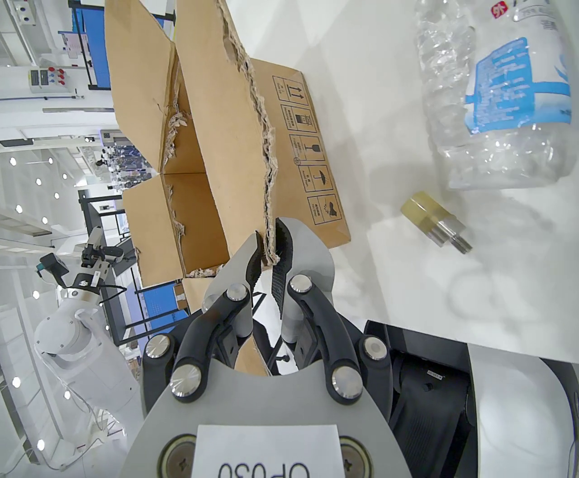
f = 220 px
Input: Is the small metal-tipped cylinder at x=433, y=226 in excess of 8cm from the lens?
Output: Yes
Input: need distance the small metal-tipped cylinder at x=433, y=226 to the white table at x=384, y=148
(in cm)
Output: Estimated: 9.2cm.
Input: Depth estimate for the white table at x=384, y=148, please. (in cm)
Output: Roughly 21.3cm.
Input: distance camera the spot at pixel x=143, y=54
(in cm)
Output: 23.0cm.
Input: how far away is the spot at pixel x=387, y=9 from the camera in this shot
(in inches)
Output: Looks like 7.0in.
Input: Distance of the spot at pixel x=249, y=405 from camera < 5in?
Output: Yes
